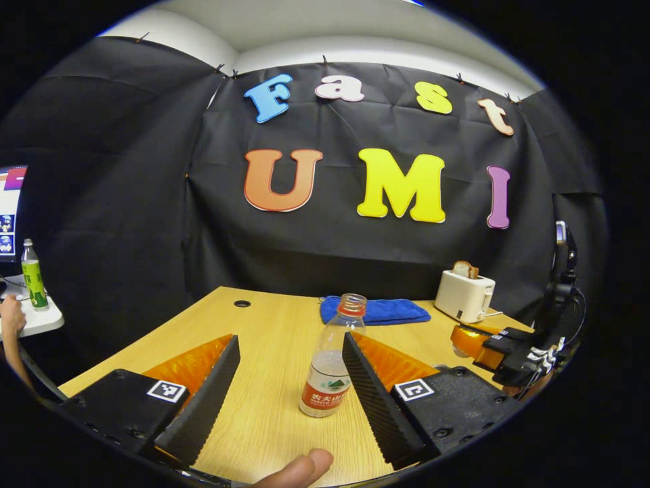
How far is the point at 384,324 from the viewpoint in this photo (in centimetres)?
55.0

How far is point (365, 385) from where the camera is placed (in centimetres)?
9.2

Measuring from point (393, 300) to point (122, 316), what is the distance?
94.3 centimetres

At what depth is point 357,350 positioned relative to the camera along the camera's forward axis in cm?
12.1

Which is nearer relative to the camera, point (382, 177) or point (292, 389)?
point (292, 389)

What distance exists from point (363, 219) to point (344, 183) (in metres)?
0.161

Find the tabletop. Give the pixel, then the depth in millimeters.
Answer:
[269, 325], 479 millimeters

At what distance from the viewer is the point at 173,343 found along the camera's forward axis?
0.296 meters

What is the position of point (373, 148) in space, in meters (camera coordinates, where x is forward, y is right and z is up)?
(0.722, 0.193, 0.405)

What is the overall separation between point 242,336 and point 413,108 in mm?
1119

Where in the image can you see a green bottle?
(32, 274)

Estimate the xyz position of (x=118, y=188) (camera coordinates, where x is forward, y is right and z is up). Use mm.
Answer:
(413, -636, 206)

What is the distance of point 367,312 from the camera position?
1.911 feet

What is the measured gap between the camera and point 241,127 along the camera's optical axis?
751mm

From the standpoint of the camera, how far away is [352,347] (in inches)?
5.06

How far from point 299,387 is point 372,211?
0.630 m

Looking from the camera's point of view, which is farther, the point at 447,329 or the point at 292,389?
the point at 447,329

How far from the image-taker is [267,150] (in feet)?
2.439

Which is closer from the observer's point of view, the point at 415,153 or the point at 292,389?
the point at 292,389
